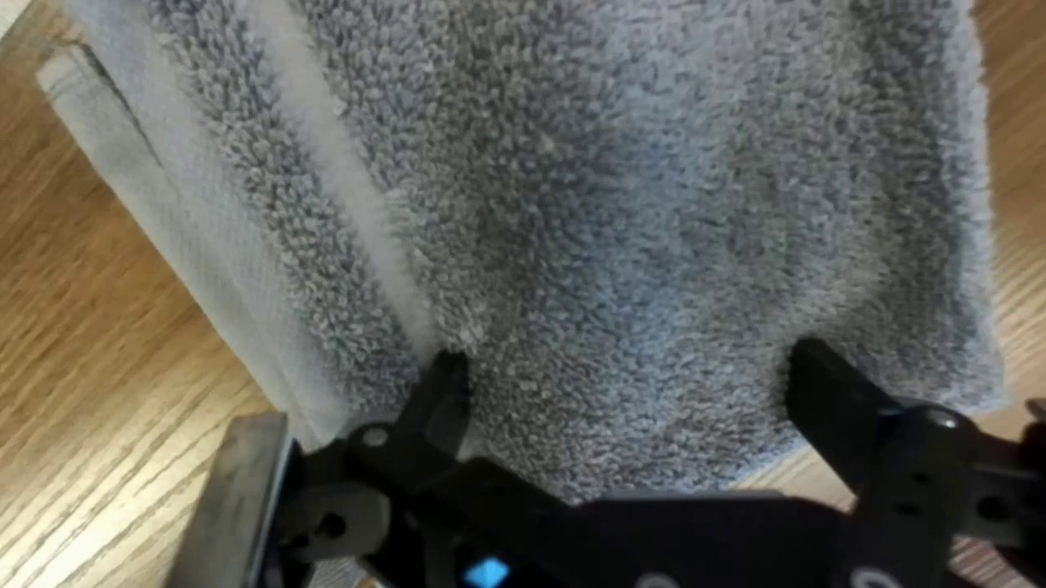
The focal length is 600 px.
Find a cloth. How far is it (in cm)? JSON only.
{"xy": [654, 204], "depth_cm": 14.1}
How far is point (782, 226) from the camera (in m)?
0.15
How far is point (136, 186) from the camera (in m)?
0.14
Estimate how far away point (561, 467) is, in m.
0.16
